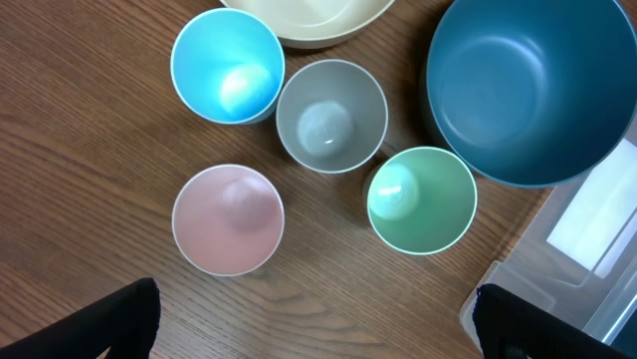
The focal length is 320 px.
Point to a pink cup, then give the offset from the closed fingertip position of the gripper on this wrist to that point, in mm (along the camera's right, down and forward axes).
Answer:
(227,219), offset (-83, 1, 197)

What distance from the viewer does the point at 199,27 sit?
0.222 metres

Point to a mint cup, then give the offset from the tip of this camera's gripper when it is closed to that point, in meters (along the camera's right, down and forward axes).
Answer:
[423,200], offset (0.096, -0.015, 0.204)

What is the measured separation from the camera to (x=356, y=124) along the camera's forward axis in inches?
11.49

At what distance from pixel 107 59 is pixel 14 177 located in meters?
0.138

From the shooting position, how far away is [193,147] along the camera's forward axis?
300 millimetres

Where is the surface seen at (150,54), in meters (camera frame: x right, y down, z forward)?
(-0.156, -0.116, 0.295)

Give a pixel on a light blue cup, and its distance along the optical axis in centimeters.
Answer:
(227, 64), 28.3 centimeters

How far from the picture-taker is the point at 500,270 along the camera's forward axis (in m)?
0.313

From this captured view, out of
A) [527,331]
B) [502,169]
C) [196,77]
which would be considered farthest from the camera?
[502,169]

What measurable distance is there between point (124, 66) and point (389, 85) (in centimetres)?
24.6

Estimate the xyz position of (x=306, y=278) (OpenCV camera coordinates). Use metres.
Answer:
(-0.014, 0.093, 0.309)

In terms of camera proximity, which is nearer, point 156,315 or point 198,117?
point 156,315

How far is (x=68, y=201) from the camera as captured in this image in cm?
29.8

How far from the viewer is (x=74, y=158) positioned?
0.296 m

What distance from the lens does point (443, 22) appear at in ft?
0.781

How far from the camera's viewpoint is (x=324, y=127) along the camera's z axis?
0.990 ft

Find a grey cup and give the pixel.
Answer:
(330, 115)

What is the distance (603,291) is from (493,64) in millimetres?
249

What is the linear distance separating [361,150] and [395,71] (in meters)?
0.102

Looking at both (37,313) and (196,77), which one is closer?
(196,77)
